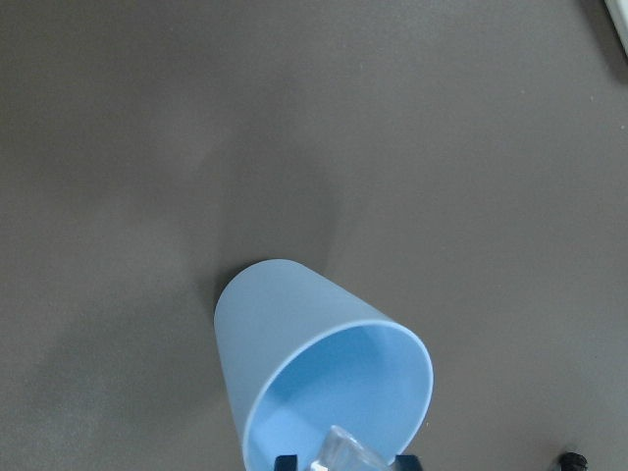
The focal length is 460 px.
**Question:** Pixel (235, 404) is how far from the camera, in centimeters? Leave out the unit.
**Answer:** 15.7

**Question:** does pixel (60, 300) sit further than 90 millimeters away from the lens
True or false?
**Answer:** True.

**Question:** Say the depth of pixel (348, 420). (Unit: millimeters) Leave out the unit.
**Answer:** 200

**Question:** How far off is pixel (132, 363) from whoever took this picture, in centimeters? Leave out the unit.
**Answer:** 21.1

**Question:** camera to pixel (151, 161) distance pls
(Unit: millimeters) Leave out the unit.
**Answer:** 186

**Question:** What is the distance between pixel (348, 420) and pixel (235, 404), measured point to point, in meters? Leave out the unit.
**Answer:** 0.065

